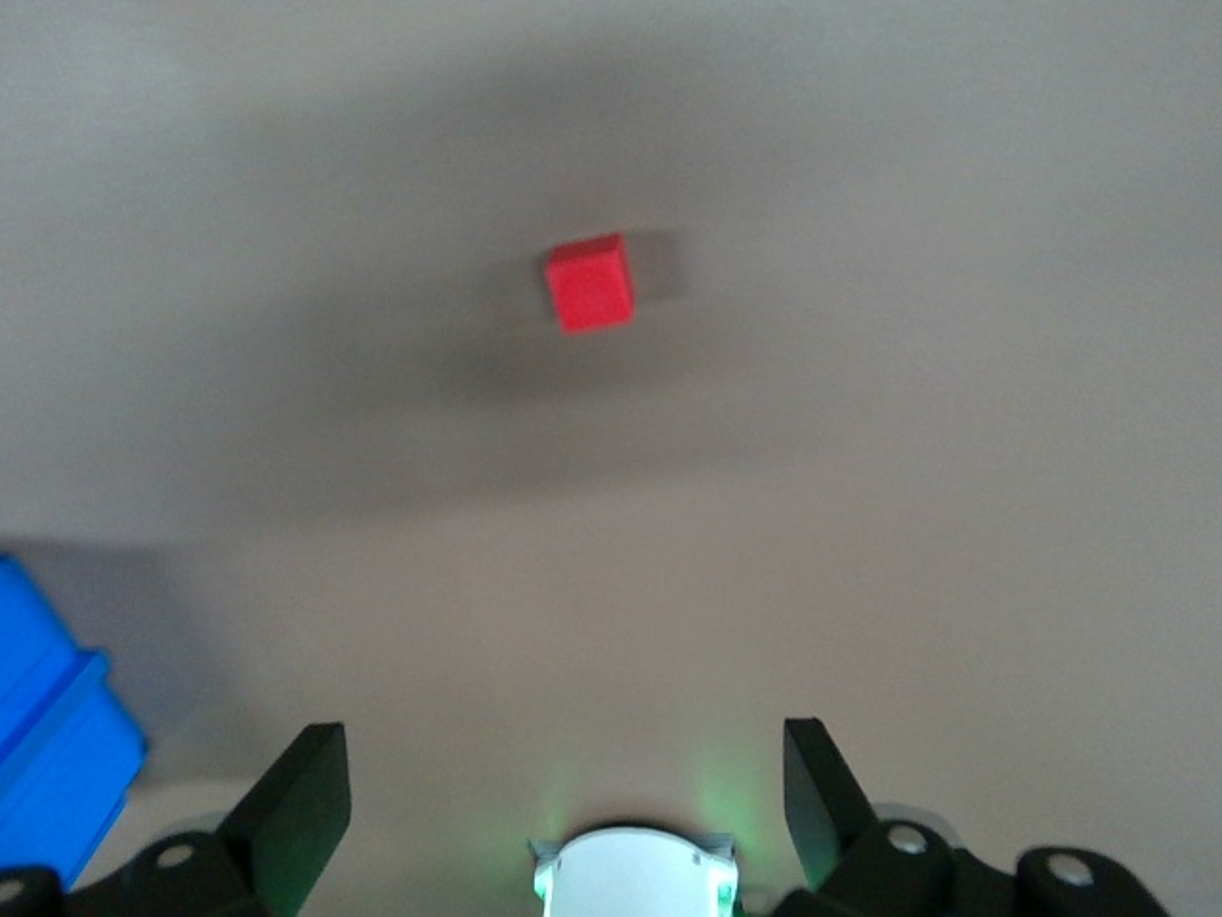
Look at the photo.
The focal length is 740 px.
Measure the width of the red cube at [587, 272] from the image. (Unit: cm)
approximately 3.9 centimetres
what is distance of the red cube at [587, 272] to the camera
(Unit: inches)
approximately 14.3 inches
